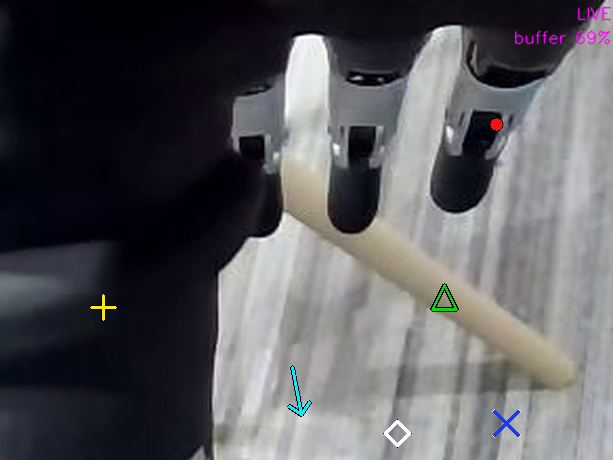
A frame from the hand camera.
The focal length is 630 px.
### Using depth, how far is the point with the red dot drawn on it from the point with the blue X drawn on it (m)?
0.34 metres

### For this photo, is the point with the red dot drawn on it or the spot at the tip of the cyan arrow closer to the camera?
The point with the red dot drawn on it

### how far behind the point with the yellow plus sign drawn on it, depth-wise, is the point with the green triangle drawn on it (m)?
0.32 metres

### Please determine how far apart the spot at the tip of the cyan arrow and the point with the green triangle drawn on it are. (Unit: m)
0.31 metres

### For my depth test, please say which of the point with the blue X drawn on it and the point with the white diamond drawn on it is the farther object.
The point with the white diamond drawn on it

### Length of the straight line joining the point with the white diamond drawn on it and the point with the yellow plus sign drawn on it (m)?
0.51 metres

